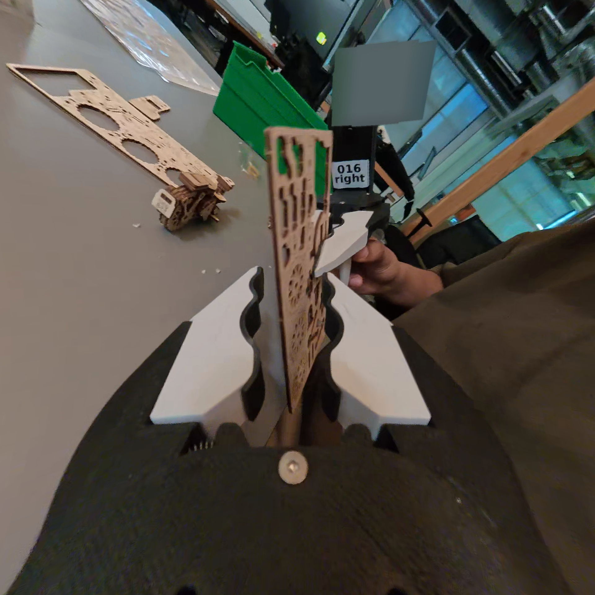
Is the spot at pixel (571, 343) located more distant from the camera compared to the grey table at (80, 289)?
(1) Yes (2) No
1
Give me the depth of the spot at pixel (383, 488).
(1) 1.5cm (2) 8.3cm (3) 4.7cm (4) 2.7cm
3
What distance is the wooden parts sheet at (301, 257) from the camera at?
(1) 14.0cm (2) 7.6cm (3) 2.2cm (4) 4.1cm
1
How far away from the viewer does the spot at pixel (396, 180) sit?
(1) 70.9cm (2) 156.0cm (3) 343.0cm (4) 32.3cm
2
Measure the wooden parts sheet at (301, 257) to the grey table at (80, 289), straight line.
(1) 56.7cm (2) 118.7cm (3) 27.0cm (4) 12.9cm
4
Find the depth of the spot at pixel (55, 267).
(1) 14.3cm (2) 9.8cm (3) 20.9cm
1
